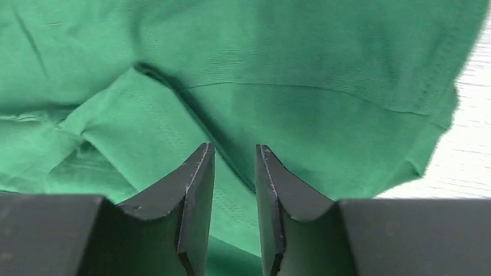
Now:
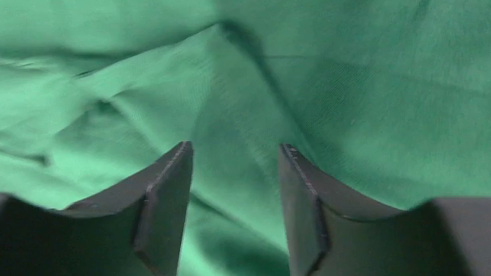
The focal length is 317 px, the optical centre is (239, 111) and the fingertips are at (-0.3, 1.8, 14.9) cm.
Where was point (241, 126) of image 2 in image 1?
[174, 142]
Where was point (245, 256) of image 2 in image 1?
[216, 262]
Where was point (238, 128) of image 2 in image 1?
[172, 144]
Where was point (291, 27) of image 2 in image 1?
[193, 64]
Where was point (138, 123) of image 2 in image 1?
[103, 151]
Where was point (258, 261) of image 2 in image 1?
[225, 268]
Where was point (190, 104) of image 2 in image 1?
[135, 129]
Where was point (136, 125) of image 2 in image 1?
[103, 153]
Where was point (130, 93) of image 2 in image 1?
[93, 128]
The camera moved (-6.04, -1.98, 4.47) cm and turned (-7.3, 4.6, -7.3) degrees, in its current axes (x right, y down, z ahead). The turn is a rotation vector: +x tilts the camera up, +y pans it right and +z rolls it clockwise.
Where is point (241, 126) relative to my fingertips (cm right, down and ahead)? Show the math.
In image 1: (174, 142)
Lens distortion: small
With the camera's turn undone = (174, 142) rotated by (7.3, -4.6, 7.3) degrees = (146, 92)
Disparity in x = 146 − 241 = -95 px
Pixels from centre = 146 − 239 = -93 px
Depth = (focal length × move right − pixels from centre × move ahead) / disparity = (317 × (-6.04) − (-93) × 4.47) / (-95) = (-1914.68 − (-415.71)) / (-95) = -1498.97 / (-95) = 15.8 cm
Right of the camera = (x − centre x) × depth / focal length = (241 − 239) × 15.8 / 317 = 0.1 cm
Down from the camera = (y − centre y) × depth / focal length = (126 − 111) × 15.8 / 317 = 0.7 cm
From the fingertips = (right, down, depth) − fingertips = (0.1, 0.7, 15.8) − (-0.3, 1.8, 14.9) = (0.4, -1.1, 0.9) cm
Between the fingers? maybe
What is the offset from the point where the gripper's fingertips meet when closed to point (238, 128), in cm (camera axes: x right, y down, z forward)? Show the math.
In image 1: (172, 144)
Lens distortion: small
With the camera's turn undone = (172, 144) rotated by (7.3, -4.6, 7.3) degrees = (144, 93)
Disparity in x = 144 − 238 = -94 px
Pixels from centre = 144 − 239 = -95 px
Depth = (focal length × move right − pixels from centre × move ahead) / disparity = (317 × (-6.04) − (-95) × 4.47) / (-94) = (-1914.68 − (-424.65)) / (-94) = -1490.03 / (-94) = 15.9 cm
Right of the camera = (x − centre x) × depth / focal length = (238 − 239) × 15.9 / 317 = -0.1 cm
Down from the camera = (y − centre y) × depth / focal length = (128 − 111) × 15.9 / 317 = 0.9 cm
From the fingertips = (right, down, depth) − fingertips = (-0.1, 0.9, 15.9) − (-0.3, 1.8, 14.9) = (0.2, -0.9, 1.0) cm
Between the fingers? maybe
